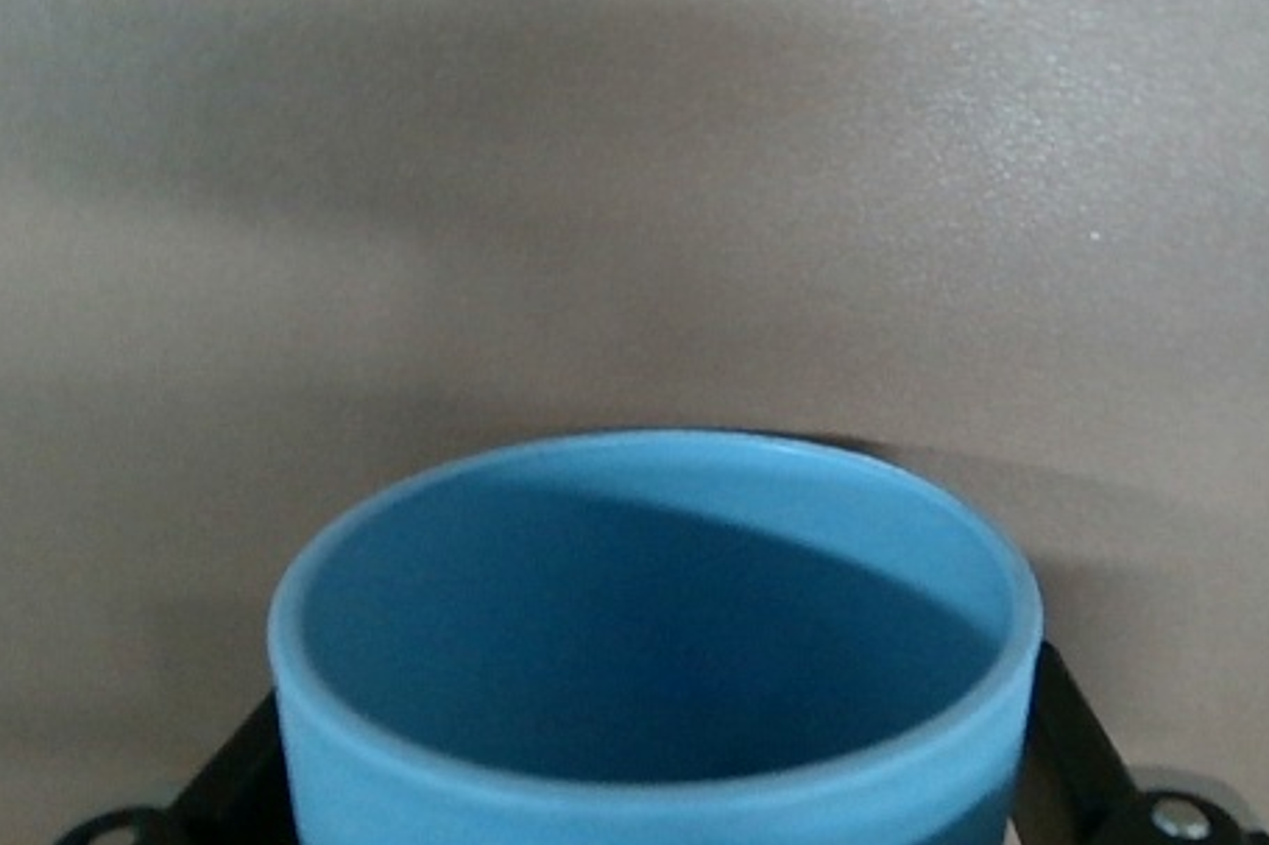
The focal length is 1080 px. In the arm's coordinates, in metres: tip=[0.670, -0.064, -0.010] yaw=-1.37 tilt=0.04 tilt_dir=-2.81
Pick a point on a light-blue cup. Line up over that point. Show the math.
Light-blue cup: pixel (645, 684)
Spot straight below the gripper: (683, 664)
Gap right in the image ≈ -0.005 m
Gap up in the image ≈ 0.003 m
Image right, in the arm's axes = (cos(yaw), sin(yaw)) = (cos(-1.37), sin(-1.37)) = (0.199, -0.980)
Image up, in the arm's axes = (-sin(yaw), cos(yaw)) = (0.980, 0.199)
Move = gap right × image right + gap up × image up = -0.005 × (0.199, -0.980) + 0.003 × (0.980, 0.199) = (0.002, 0.005) m
New position = tip + move = (0.670, -0.064) + (0.002, 0.005) = (0.672, -0.059) m
Length of the move = √(0.002² + 0.005²) = 0.005 m
Lined up to begin with (within 0.02 m)? 0.005 < 0.02, so yes
